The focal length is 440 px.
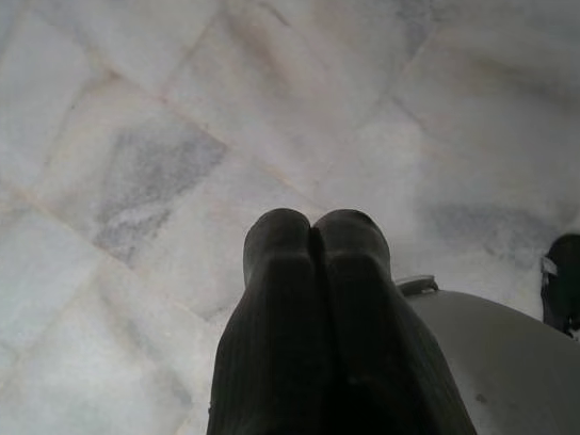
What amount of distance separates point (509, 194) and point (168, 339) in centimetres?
53.8

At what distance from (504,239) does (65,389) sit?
2.311ft

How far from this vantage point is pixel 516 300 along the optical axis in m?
0.602

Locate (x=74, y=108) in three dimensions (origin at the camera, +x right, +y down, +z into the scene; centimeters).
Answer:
(-33.3, -16.9, 65.1)

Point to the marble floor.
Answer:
(148, 118)

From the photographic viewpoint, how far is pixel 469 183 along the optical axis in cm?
60.0

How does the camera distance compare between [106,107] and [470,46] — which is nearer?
[470,46]

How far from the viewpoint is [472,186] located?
0.600 metres

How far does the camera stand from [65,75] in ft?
2.128

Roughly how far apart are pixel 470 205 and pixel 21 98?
2.277ft

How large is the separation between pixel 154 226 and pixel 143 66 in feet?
0.791

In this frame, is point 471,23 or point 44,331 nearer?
point 471,23

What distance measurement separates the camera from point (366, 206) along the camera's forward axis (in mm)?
613

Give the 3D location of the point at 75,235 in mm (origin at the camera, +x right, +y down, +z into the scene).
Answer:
(-337, 28, 664)

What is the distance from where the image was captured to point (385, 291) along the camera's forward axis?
67 mm

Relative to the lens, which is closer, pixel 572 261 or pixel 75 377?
pixel 572 261

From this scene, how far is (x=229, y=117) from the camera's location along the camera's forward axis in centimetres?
62.8

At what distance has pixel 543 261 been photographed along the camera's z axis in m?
0.593
